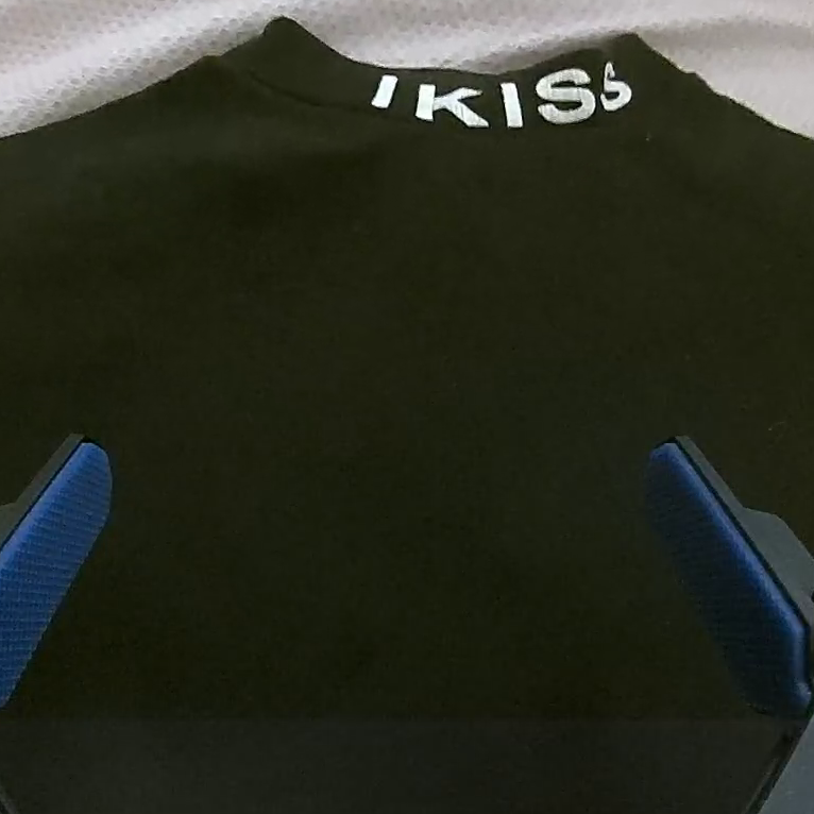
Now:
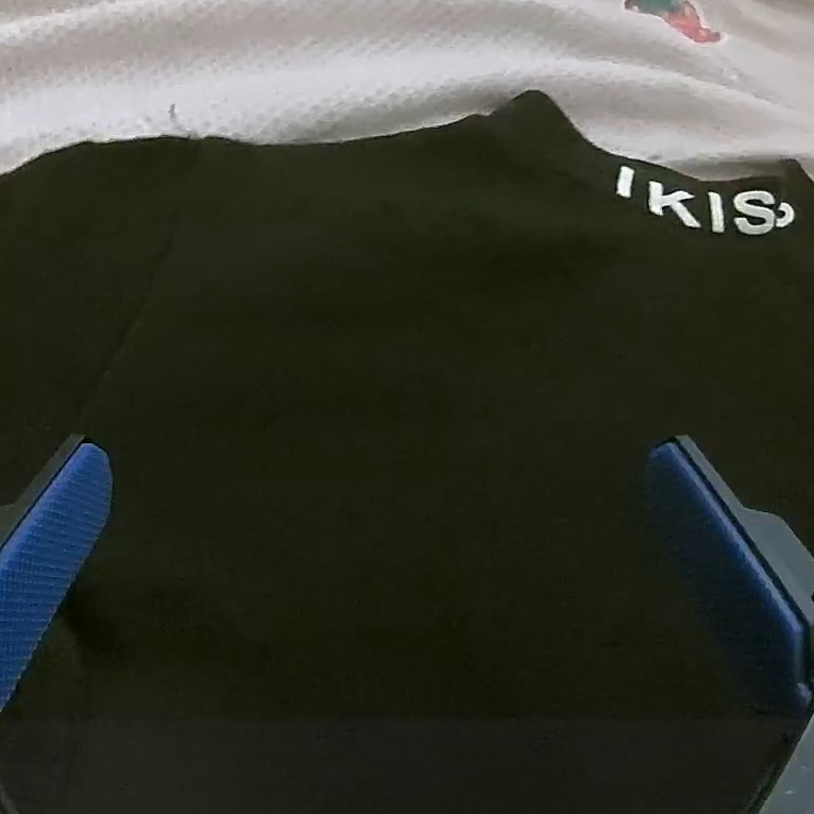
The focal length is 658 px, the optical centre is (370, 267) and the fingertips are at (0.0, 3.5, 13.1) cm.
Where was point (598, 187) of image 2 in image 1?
[357, 104]
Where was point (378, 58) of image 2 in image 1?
[135, 28]
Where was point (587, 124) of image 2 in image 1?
[359, 42]
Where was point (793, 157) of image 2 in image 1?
[633, 31]
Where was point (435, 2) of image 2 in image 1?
out of view
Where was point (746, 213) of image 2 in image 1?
[553, 98]
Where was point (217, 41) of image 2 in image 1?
out of view
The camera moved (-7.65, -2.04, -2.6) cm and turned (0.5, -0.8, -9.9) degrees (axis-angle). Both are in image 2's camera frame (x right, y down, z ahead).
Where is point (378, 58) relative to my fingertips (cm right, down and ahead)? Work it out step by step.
Same point in image 1: (135, 28)
Lens distortion: too large to triangulate
Estimated depth ~ 25.5 cm
Right of the camera ~ 0.3 cm
Down from the camera ~ -8.4 cm
Offset = (right, down, depth) - fingertips = (0.3, -8.4, 25.5) - (0.0, 3.5, 13.1) = (0.3, -11.9, 12.4) cm
Would closing now pinch that exact spot? no
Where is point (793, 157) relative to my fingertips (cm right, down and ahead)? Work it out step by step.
Same point in image 1: (633, 31)
Lens distortion: too large to triangulate
Estimated depth ~ 26.2 cm
Right of the camera ~ 20.0 cm
Down from the camera ~ -5.2 cm
Offset = (right, down, depth) - fingertips = (20.0, -5.2, 26.2) - (0.0, 3.5, 13.1) = (20.0, -8.7, 13.1) cm
Would closing now pinch that exact spot? no
